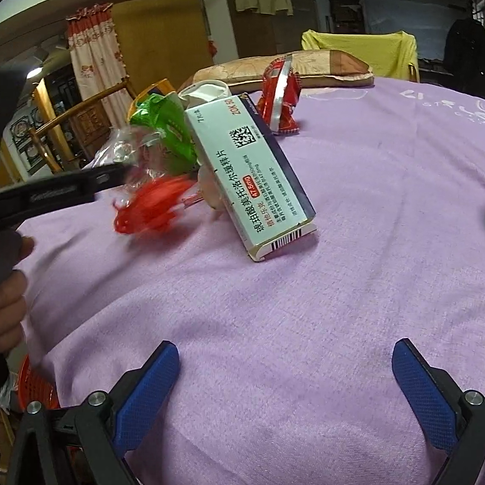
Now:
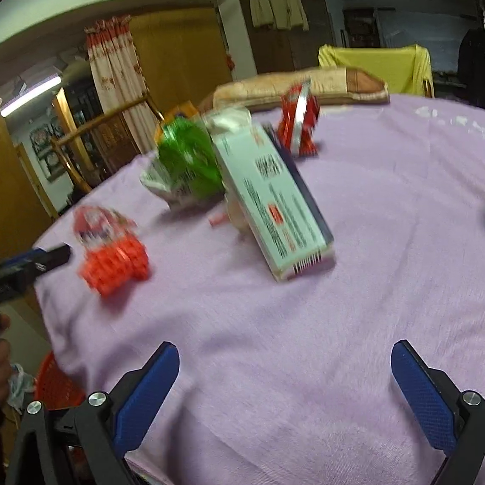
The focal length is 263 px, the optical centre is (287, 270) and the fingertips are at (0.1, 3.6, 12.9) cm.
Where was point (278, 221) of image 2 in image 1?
[254, 195]
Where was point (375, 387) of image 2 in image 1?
[366, 379]
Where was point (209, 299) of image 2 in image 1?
[179, 282]
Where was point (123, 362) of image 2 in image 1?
[88, 355]
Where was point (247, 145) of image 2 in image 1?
[221, 114]
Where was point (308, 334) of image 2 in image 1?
[288, 320]
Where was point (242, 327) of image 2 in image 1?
[215, 313]
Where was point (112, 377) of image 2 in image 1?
[79, 372]
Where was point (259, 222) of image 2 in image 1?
[232, 196]
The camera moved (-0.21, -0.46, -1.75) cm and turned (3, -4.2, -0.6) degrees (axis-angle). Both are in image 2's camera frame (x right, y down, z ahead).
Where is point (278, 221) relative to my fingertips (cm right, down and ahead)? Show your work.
In image 1: (254, 195)
Lens distortion: too large to triangulate
Estimated depth: about 17.4 cm
Right of the camera = (x - centre x) * depth / focal length = (278 - 287) * 17.4 / 263 = -0.6 cm
Down from the camera = (y - centre y) * depth / focal length = (221 - 270) * 17.4 / 263 = -3.2 cm
Offset = (right, down, depth) - fingertips = (-0.6, -3.2, 17.4) - (0.1, 3.6, 12.9) = (-0.7, -6.8, 4.5) cm
Would closing now pinch that exact spot? no
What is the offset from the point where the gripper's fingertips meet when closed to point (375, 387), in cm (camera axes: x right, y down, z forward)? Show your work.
In image 1: (366, 379)
Lens distortion: too large to triangulate
Estimated depth: about 11.5 cm
Right of the camera: about 4.3 cm
Down from the camera: about 5.8 cm
Offset = (right, down, depth) - fingertips = (4.3, 5.8, 11.5) - (0.1, 3.6, 12.9) = (4.2, 2.2, -1.4) cm
Would closing now pinch that exact spot? maybe
